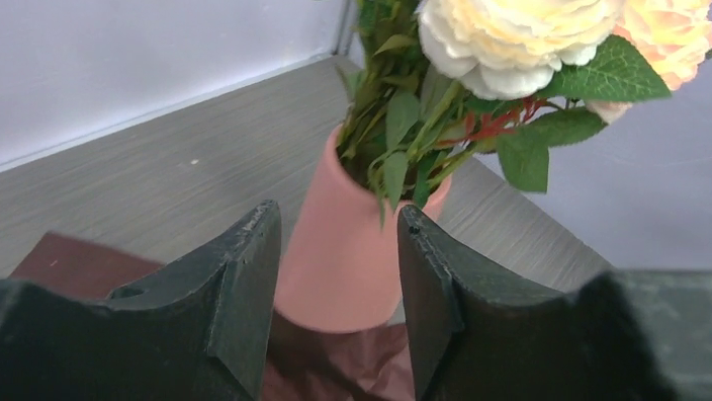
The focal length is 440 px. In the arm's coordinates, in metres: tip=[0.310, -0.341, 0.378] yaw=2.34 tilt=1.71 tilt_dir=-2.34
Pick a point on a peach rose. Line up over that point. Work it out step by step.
Peach rose: at (664, 23)
Going straight down, the gripper lands: below the image
Offset right in the image ~ 0.108 m
Offset up in the image ~ 0.054 m
Image right, in the arm's axes = (cos(yaw), sin(yaw)) = (cos(2.34), sin(2.34)) = (-0.696, 0.718)
Image up, in the arm's axes = (-sin(yaw), cos(yaw)) = (-0.718, -0.696)
Move = offset right * image right + offset up * image up = 0.108 * (-0.696, 0.718) + 0.054 * (-0.718, -0.696) = (-0.114, 0.040) m
Goal = tip + move = (0.310, -0.341) + (-0.114, 0.040) = (0.196, -0.301) m
Distance to move = sqrt((-0.114)**2 + 0.040**2) = 0.121 m
Lined up already (within 0.02 m)? 0.121 >= 0.02, so no
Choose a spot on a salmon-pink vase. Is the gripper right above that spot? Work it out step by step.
Salmon-pink vase: at (337, 297)
Going straight down, the gripper lands: below the image
Offset right in the image ~ 0.037 m
Offset up in the image ~ 0.078 m
Image right, in the arm's axes = (cos(yaw), sin(yaw)) = (cos(2.34), sin(2.34)) = (-0.696, 0.718)
Image up, in the arm's axes = (-sin(yaw), cos(yaw)) = (-0.718, -0.696)
Move = offset right * image right + offset up * image up = 0.037 * (-0.696, 0.718) + 0.078 * (-0.718, -0.696) = (-0.082, -0.028) m
Goal = tip + move = (0.310, -0.341) + (-0.082, -0.028) = (0.228, -0.369) m
Distance to move = sqrt((-0.082)**2 + (-0.028)**2) = 0.087 m
Lined up (within 0.02 m)? 0.087 >= 0.02, so no
